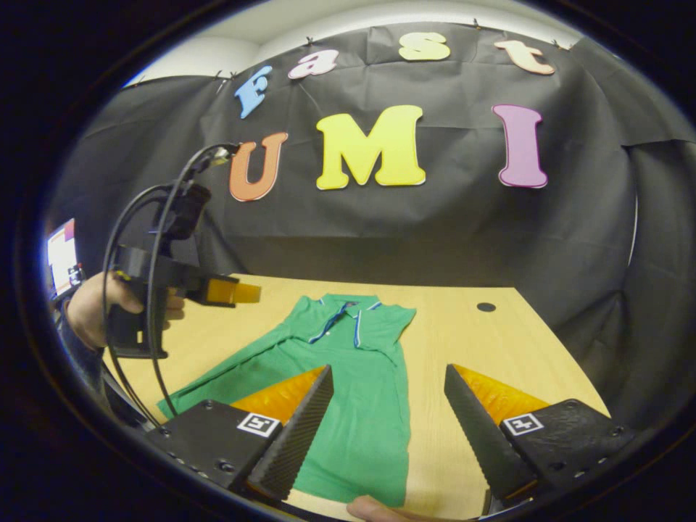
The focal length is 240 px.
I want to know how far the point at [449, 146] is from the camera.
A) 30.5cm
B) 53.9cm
B
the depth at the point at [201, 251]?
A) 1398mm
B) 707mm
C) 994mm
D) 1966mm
C
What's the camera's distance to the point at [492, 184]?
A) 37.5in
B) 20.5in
B
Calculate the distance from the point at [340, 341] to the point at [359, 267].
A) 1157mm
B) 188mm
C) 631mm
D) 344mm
D
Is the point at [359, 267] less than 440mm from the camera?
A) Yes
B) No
B
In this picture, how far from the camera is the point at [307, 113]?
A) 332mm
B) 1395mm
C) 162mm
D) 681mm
D
